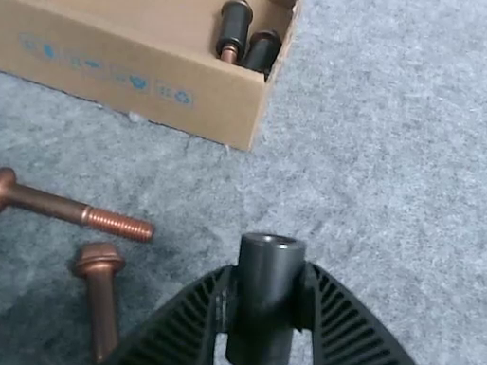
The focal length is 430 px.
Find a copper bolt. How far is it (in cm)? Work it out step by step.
Location: (100, 262)
Edge pixels: (92, 346), (101, 243)
Size in the image = sqrt((101 - 92)^2 + (346 - 243)^2) = 103 px
Real size ≈ 4.0 cm
Depth = focal length * real size / size in the image = 430 * 4.0 / 103 = 16.7 cm
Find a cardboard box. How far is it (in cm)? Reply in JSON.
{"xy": [121, 38], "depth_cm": 19.1}
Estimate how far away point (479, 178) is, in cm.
26.3
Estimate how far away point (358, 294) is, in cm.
19.9
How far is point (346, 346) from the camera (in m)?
0.09
